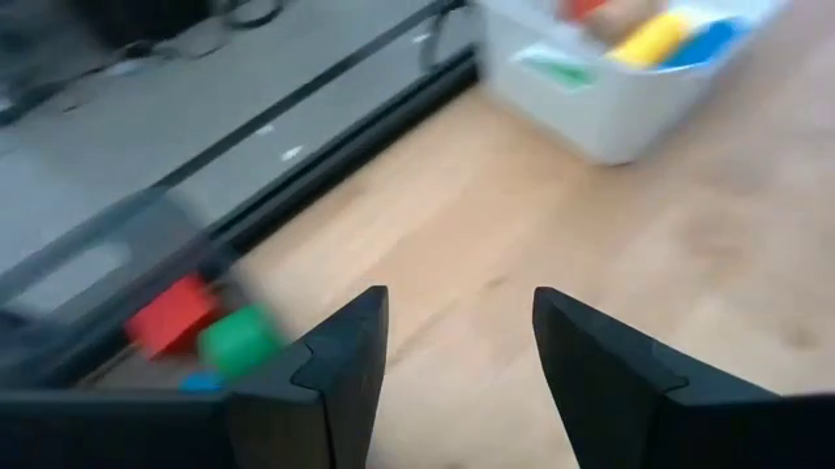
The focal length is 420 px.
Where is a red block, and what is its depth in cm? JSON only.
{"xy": [163, 327], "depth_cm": 22.4}
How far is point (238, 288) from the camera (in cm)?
25.5
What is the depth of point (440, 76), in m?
0.305
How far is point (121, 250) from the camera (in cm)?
20.8
